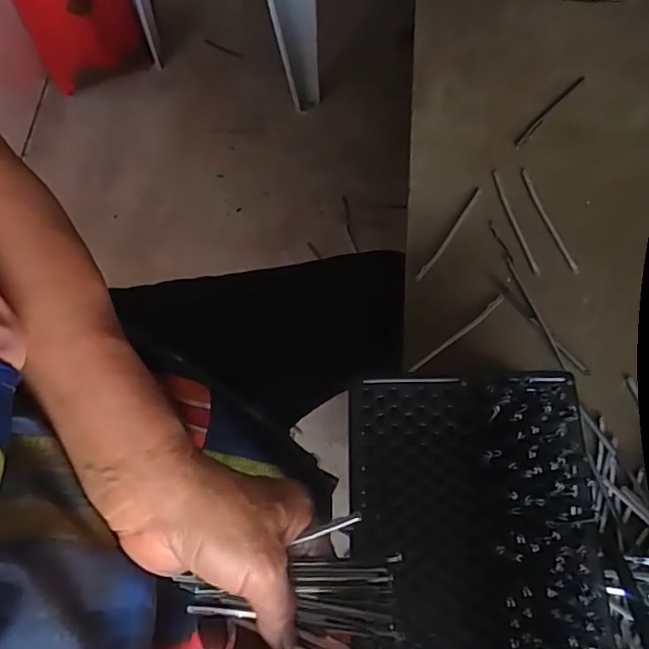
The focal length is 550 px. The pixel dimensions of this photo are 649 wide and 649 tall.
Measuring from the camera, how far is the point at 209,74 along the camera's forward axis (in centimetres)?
120.9

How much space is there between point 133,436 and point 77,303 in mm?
73

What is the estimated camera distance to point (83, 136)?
1126 millimetres

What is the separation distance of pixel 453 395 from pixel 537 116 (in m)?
0.326

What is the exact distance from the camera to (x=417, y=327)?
460 mm

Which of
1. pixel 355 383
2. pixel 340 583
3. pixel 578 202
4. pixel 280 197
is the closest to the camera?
pixel 340 583

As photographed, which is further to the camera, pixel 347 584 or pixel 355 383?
pixel 355 383

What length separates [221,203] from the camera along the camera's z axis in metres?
1.094

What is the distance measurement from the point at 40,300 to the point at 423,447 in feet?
0.768

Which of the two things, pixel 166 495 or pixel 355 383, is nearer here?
pixel 166 495

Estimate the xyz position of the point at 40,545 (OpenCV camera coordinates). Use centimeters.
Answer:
(-12.1, 9.4, 23.3)

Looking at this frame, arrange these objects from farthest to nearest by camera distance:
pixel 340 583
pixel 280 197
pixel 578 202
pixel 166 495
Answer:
pixel 280 197 → pixel 578 202 → pixel 340 583 → pixel 166 495

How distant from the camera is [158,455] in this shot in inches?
9.96

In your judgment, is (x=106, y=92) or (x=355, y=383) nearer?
(x=355, y=383)

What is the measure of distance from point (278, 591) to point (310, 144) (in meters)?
1.014

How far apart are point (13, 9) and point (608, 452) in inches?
47.26

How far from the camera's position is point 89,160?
1.120 metres

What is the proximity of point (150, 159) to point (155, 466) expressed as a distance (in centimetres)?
97.5

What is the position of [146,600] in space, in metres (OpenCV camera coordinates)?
(-0.092, 0.143, 0.284)

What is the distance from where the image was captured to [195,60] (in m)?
1.209

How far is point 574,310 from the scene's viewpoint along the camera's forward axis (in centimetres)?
46.6

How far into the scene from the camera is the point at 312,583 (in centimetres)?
29.6

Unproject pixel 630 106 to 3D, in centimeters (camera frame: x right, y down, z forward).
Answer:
(30.3, -21.5, 54.2)
